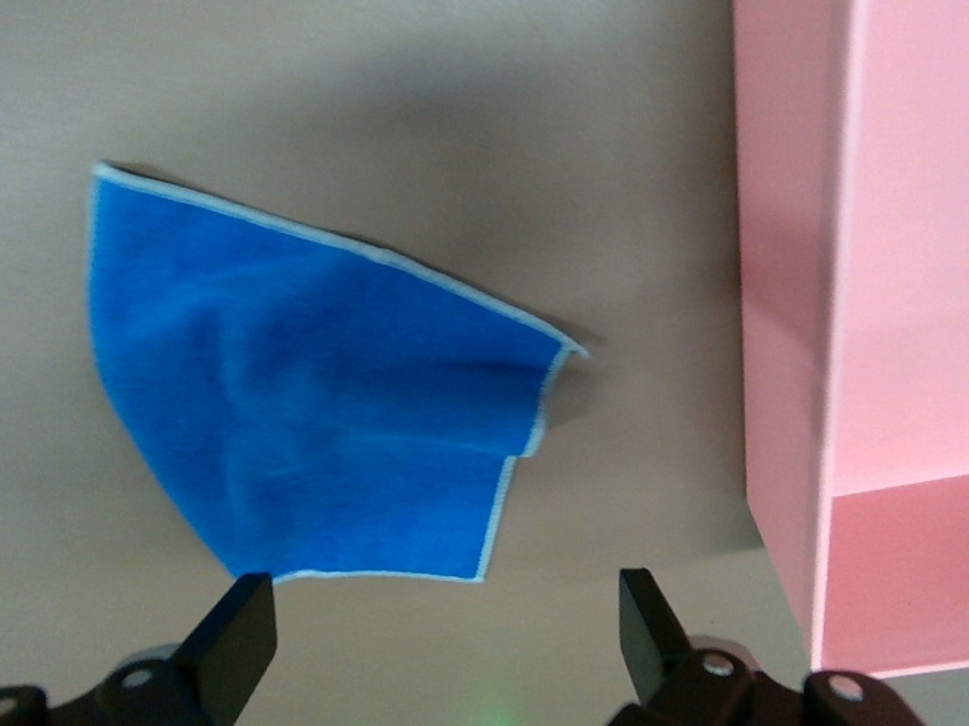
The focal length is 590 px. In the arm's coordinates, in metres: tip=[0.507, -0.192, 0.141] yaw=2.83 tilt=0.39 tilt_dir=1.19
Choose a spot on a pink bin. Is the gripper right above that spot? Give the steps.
Pink bin: pixel (853, 86)
Spot straight below the gripper: (469, 345)
Error right in the image ≈ 0.097 m
Error up in the image ≈ 0.122 m
Image right, in the arm's axes = (cos(yaw), sin(yaw)) = (cos(2.83), sin(2.83)) = (-0.952, 0.307)
Image up, in the arm's axes = (-sin(yaw), cos(yaw)) = (-0.307, -0.952)
Move = error right × image right + error up × image up = 0.097 × (-0.952, 0.307) + 0.122 × (-0.307, -0.952) = (-0.130, -0.086) m
Goal = tip + move = (0.507, -0.192) + (-0.130, -0.086) = (0.377, -0.278) m
Distance to move = √((-0.130)² + (-0.086)²) = 0.156 m
Lined up (within 0.02 m)? 0.156 ≥ 0.02, so no
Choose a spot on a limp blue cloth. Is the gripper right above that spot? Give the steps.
Limp blue cloth: pixel (330, 401)
Spot straight below the gripper: (469, 345)
Error right in the image ≈ -0.066 m
Error up in the image ≈ -0.020 m
Image right, in the arm's axes = (cos(yaw), sin(yaw)) = (cos(2.83), sin(2.83)) = (-0.952, 0.307)
Image up, in the arm's axes = (-sin(yaw), cos(yaw)) = (-0.307, -0.952)
Move = error right × image right + error up × image up = -0.066 × (-0.952, 0.307) + (-0.020) × (-0.307, -0.952) = (0.069, -0.001) m
Goal = tip + move = (0.507, -0.192) + (0.069, -0.001) = (0.576, -0.193) m
Distance to move = √(0.069² + (-0.001)²) = 0.069 m
Lined up (within 0.02 m)? 0.069 ≥ 0.02, so no
